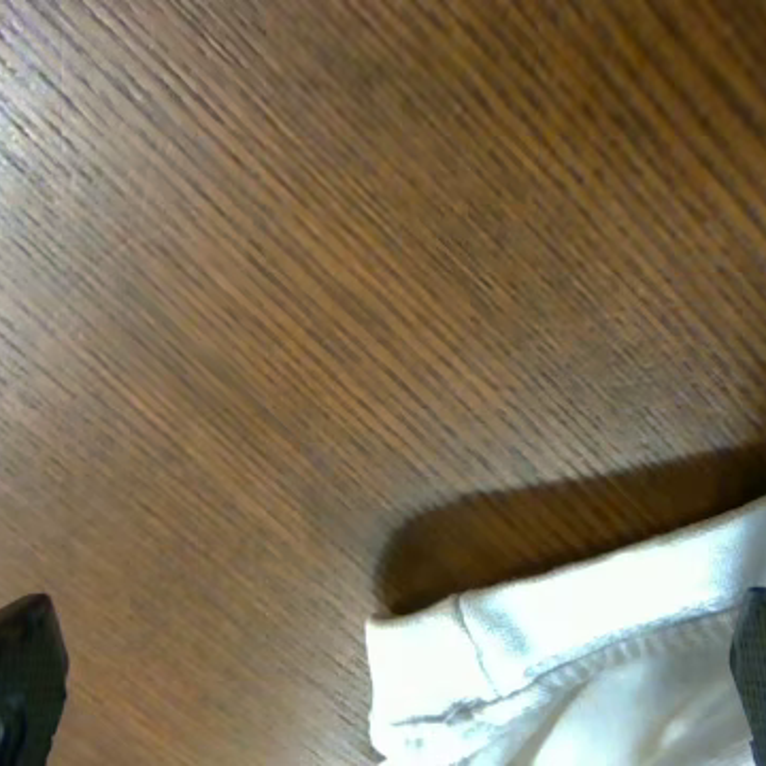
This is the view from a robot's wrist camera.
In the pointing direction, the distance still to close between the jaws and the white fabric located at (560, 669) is 1.5 cm.
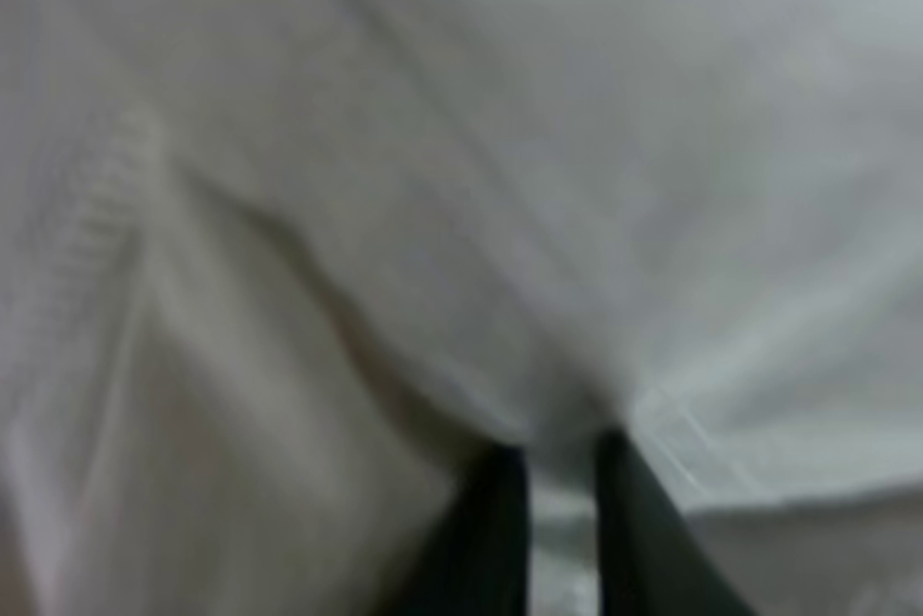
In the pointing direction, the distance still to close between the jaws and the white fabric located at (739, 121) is 2.6 cm.
